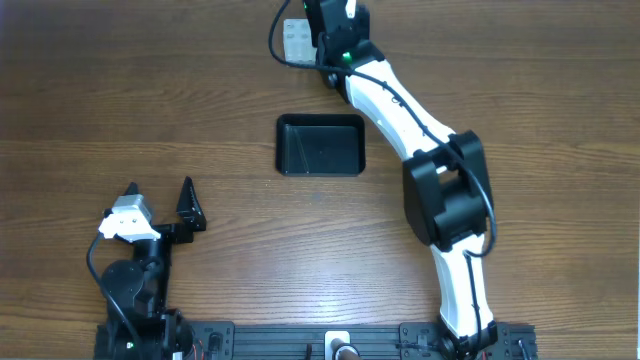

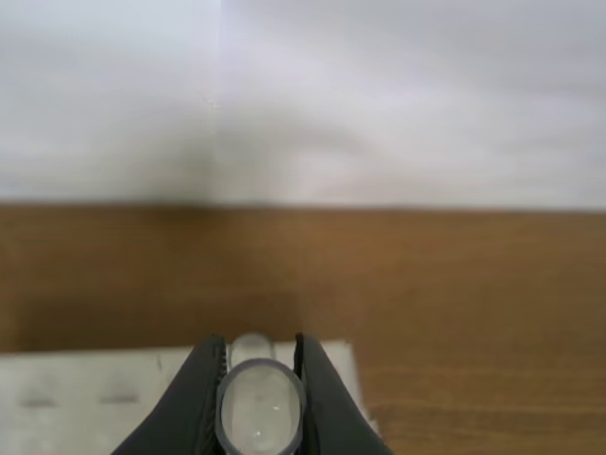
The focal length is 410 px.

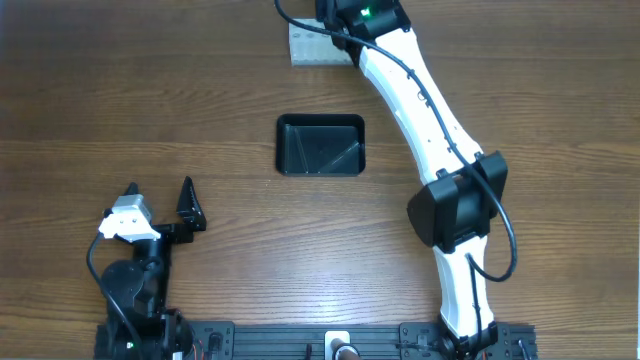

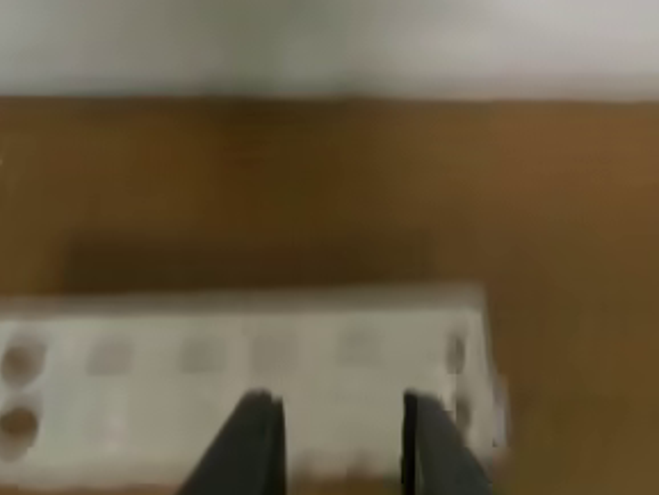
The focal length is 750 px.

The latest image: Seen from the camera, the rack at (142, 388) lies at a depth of 265 millimetres.
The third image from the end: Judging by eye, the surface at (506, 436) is 279 millimetres from the camera.
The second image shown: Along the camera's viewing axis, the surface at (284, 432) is 65 millimetres out.
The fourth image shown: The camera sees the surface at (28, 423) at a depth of 335 millimetres.
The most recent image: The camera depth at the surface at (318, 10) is 346 millimetres.
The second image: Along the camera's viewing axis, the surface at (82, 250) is 286 millimetres out.
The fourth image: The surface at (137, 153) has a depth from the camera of 383 millimetres.
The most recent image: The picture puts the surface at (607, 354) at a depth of 359 millimetres.
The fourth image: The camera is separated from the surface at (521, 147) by 395 millimetres.
